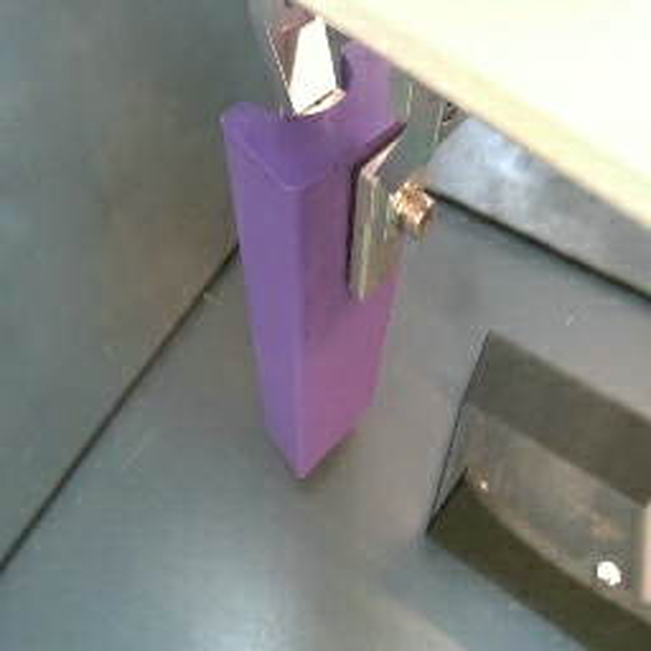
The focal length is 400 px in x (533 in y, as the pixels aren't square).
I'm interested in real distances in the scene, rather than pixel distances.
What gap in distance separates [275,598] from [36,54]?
28.9 cm

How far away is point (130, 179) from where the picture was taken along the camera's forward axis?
28.2cm

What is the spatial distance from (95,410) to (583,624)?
299mm

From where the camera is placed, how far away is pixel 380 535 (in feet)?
0.80

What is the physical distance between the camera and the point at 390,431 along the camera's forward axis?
275 millimetres

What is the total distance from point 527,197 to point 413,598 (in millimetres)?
272

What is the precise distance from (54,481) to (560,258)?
16.19 inches

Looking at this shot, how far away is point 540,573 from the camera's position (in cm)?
19.8

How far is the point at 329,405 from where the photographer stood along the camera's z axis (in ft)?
0.72

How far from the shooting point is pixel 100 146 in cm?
26.9

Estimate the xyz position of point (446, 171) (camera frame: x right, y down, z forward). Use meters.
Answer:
(0.120, -0.110, 0.372)

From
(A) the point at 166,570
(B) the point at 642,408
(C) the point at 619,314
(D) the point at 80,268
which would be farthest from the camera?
(C) the point at 619,314

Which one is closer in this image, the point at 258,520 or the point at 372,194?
the point at 372,194

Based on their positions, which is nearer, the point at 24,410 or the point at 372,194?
the point at 372,194

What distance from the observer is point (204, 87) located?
324mm

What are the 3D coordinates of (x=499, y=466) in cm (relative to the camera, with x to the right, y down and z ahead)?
(11.9, 6.8, 25.8)

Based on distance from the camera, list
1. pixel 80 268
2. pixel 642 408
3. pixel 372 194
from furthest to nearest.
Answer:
pixel 642 408 → pixel 80 268 → pixel 372 194

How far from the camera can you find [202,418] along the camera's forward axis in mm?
276

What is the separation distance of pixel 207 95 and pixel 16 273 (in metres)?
0.17

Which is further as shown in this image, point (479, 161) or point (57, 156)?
point (479, 161)

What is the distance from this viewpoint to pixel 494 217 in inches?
14.22

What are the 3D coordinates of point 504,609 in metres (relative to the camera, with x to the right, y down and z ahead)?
(0.108, 0.122, 0.228)

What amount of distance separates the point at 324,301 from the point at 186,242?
0.18 m
